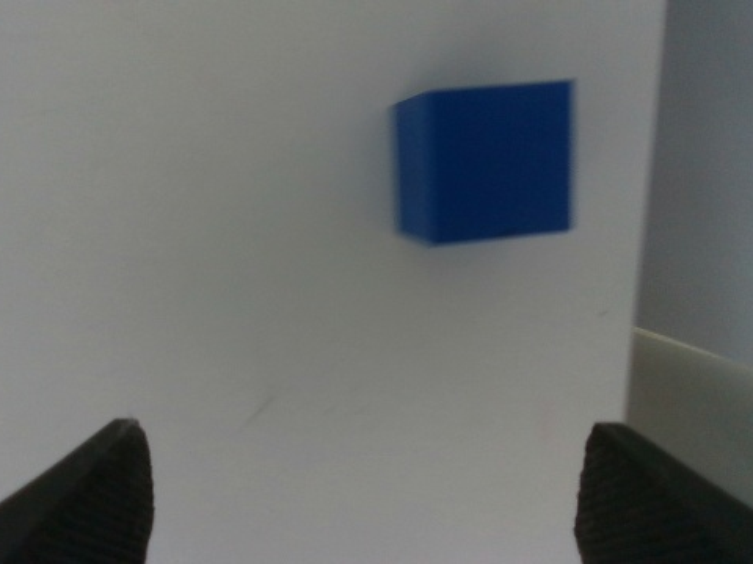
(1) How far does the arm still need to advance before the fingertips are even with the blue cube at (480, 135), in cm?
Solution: Estimated 13.2 centimeters.
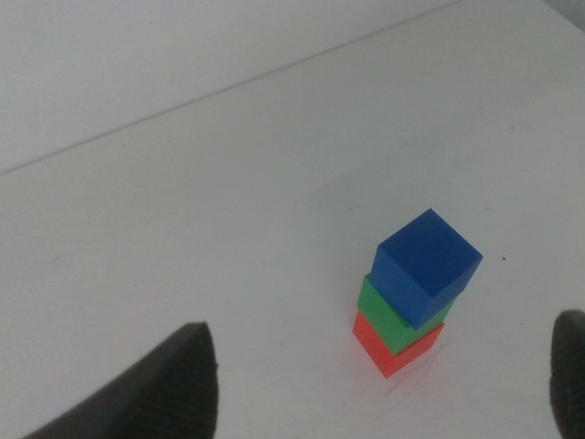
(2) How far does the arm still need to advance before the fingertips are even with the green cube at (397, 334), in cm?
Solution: Estimated 24.3 centimeters.
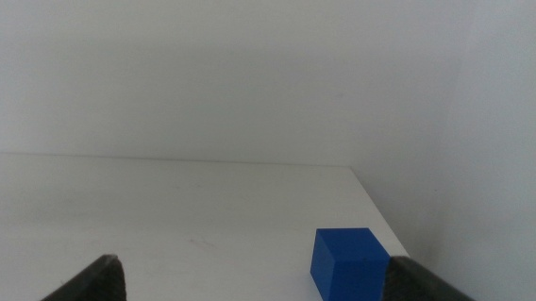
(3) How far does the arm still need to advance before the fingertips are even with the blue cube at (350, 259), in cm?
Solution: Estimated 20.8 centimeters.
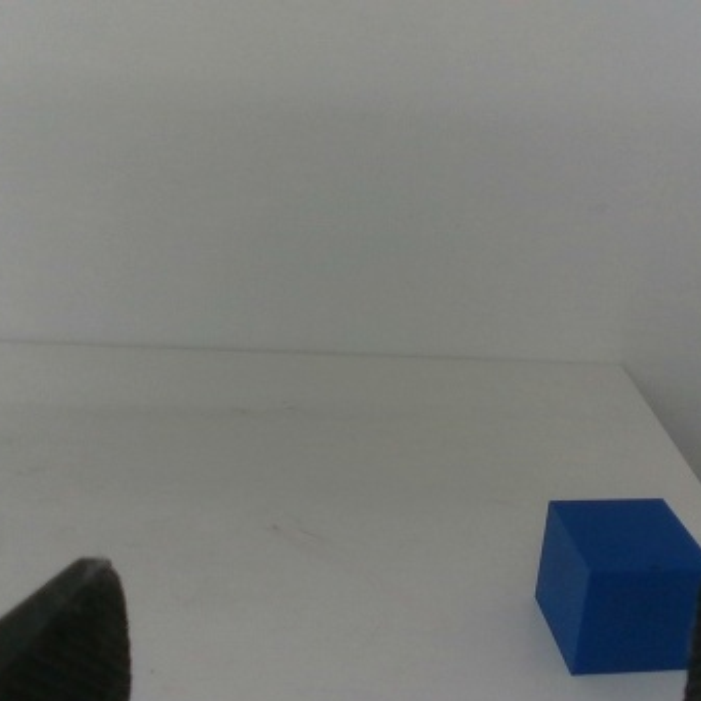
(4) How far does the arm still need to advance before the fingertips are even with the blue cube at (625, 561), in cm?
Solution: Estimated 21.3 centimeters.
